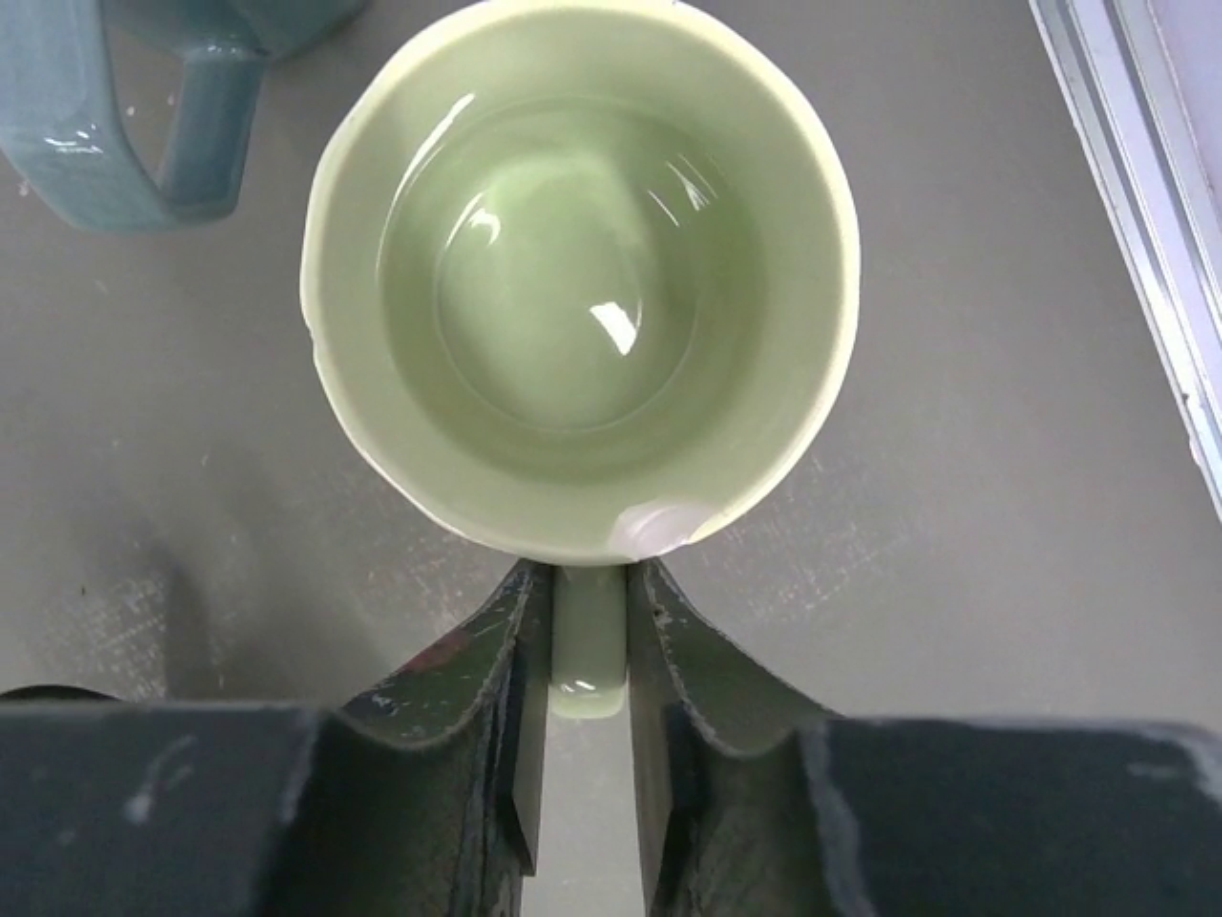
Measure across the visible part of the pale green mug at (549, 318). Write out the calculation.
Actual size ≈ 8.4 cm
Opposite edges: (415, 504), (749, 45)
Size in the image = √((749 - 415)² + (504 - 45)²) = 568 px
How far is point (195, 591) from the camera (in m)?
0.207
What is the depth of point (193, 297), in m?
0.192
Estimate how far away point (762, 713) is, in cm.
7.4
